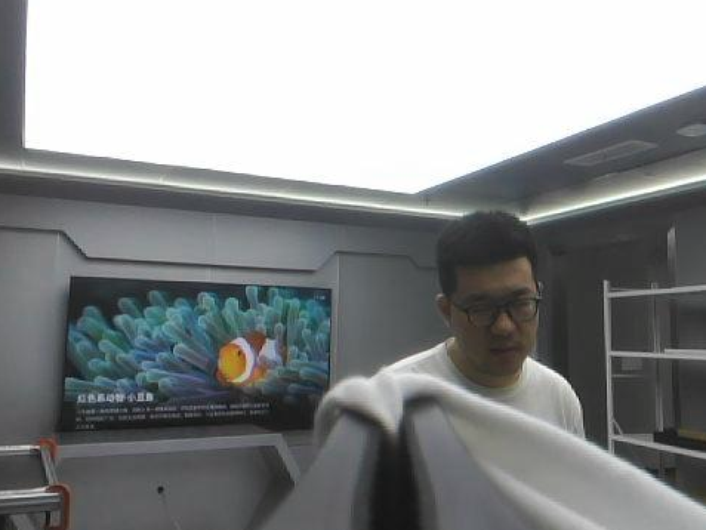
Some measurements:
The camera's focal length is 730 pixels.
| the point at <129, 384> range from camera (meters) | 4.6 |
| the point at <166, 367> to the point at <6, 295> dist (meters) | 1.0 |
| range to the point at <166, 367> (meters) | 4.6 |
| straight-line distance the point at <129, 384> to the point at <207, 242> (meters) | 1.0 |
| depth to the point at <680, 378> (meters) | 4.9 |
